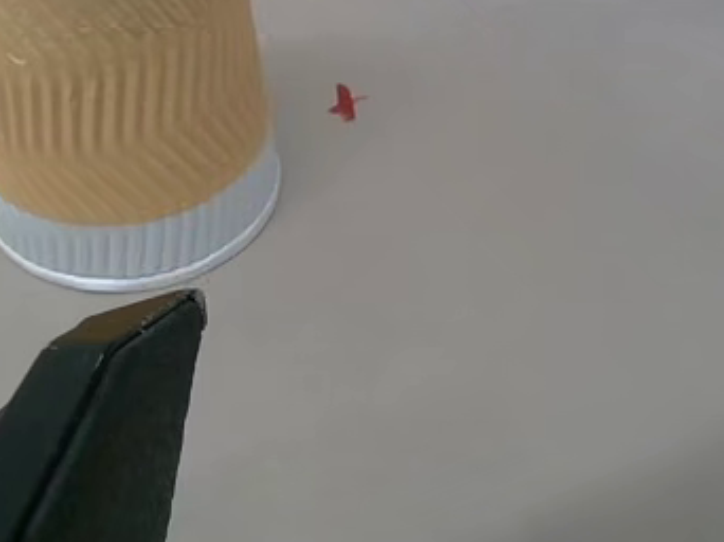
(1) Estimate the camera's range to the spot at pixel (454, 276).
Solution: About 216 millimeters.
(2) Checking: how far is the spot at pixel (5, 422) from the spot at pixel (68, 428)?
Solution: About 6 millimeters.
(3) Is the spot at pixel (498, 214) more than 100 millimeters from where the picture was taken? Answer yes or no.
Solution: Yes.
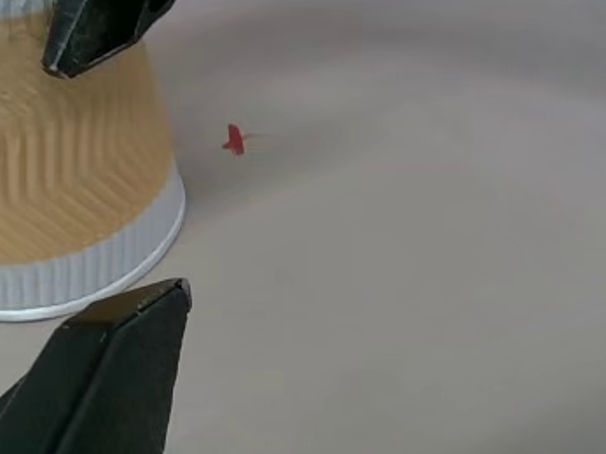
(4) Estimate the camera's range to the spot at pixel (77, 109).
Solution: About 173 millimeters.
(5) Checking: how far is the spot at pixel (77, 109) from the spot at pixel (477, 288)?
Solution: About 128 millimeters.
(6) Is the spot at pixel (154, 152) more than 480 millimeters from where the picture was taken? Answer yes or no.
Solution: No.
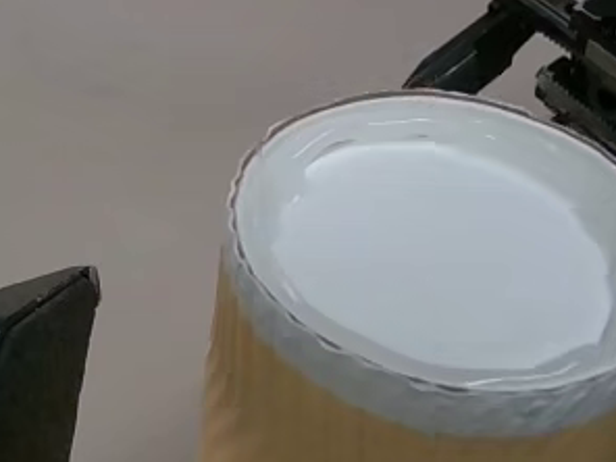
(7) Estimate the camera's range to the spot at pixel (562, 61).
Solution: About 274 millimeters.
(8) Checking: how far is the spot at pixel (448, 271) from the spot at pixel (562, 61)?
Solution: About 199 millimeters.
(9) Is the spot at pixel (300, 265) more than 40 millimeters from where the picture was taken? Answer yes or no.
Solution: Yes.
